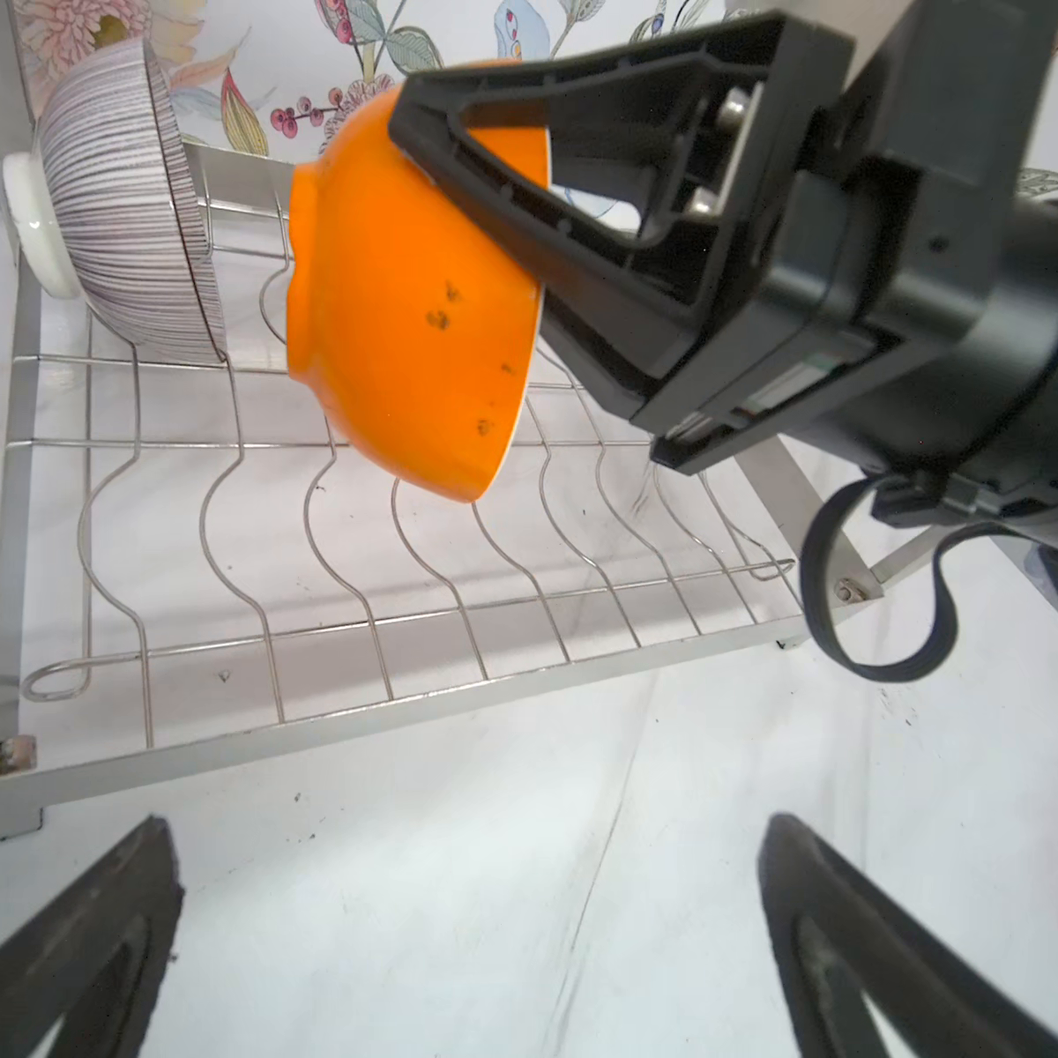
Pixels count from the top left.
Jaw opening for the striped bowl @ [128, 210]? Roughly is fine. 3 inches wide.
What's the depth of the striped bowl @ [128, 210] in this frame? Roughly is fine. That's 8 inches.
